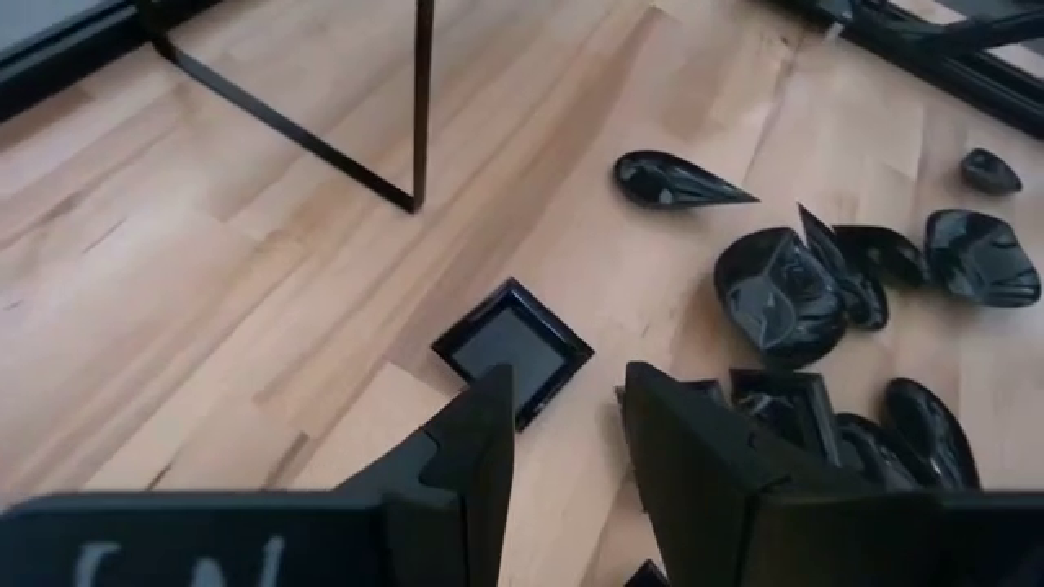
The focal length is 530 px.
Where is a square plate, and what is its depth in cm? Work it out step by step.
Location: (514, 341)
Edge pixels: (472, 312), (558, 392)
Size in the image = sqrt((558 - 472)^2 + (392 - 312)^2) = 117 px
Actual size: about 6.2 cm
Depth = focal length * actual size / size in the image = 530 * 6.2 / 117 = 28.1 cm
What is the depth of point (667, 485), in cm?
8.2
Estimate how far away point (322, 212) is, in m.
0.304
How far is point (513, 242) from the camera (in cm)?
32.4
